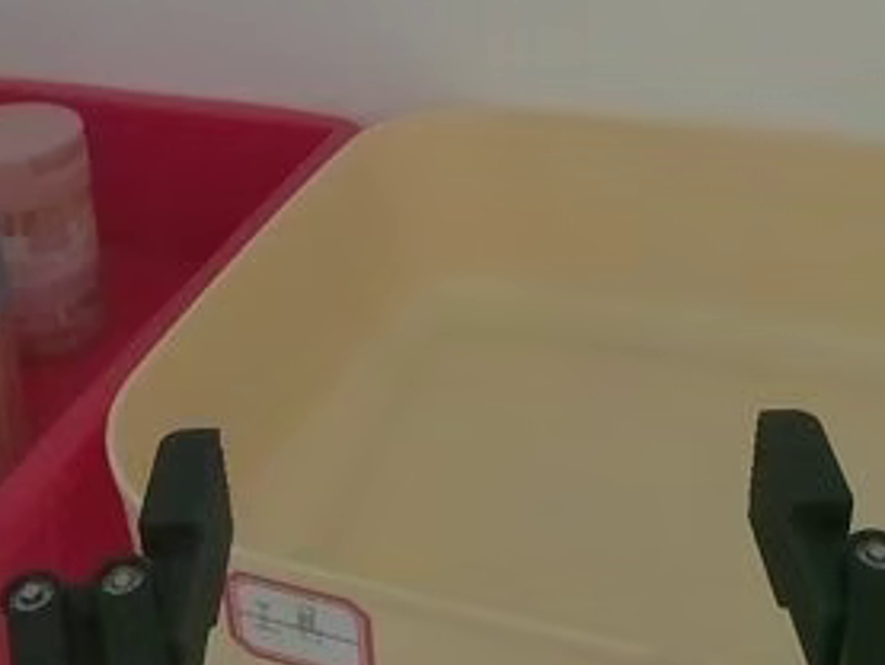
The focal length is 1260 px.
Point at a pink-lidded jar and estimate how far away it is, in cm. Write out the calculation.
Pixel: (11, 161)
Opposite edges: (4, 107), (45, 353)
Size in pixels = √((45 - 4)² + (353 - 107)²) = 249 px
Actual size ≈ 8.6 cm
Distance = focal length · actual size / size in pixels = 1260 · 8.6 / 249 = 43.5 cm
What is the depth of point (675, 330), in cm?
45.3
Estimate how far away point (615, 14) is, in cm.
44.1
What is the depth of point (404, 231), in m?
0.456
